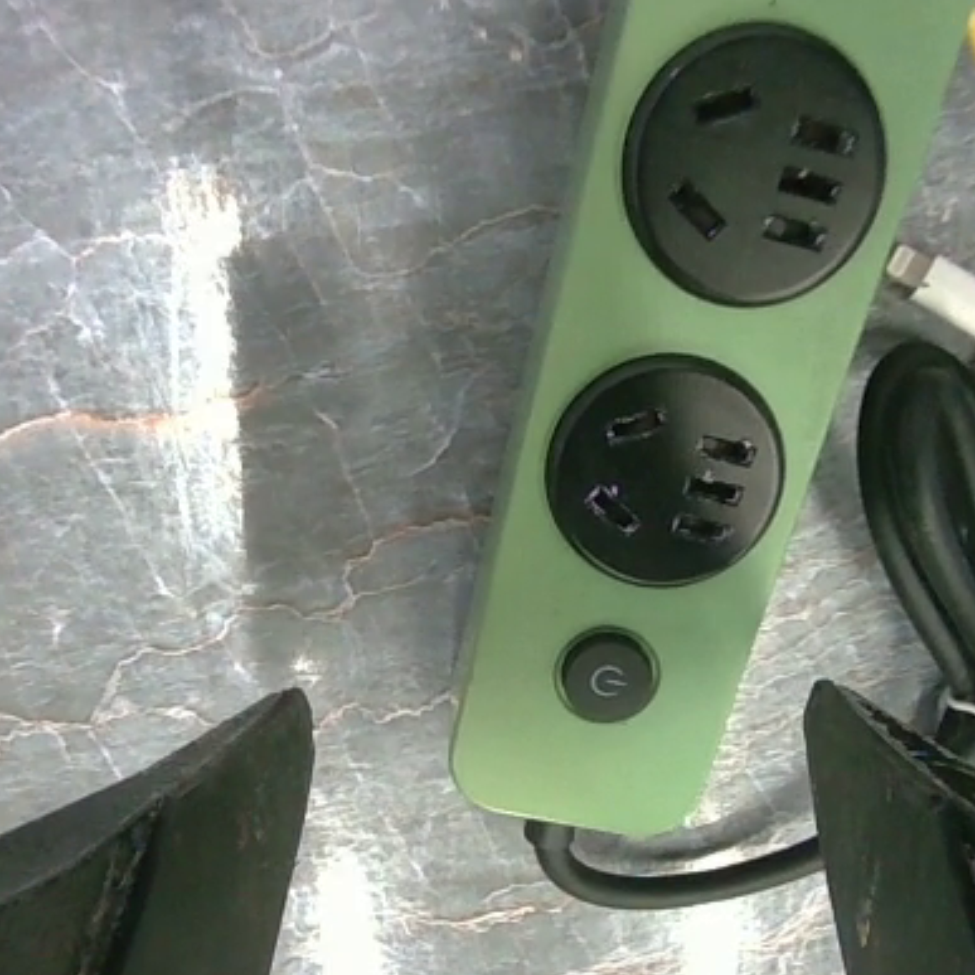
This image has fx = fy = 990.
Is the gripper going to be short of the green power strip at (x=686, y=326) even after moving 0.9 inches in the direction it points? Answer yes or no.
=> Yes
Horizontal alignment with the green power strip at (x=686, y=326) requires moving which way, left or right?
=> Right
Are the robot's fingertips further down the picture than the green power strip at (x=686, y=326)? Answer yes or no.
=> Yes
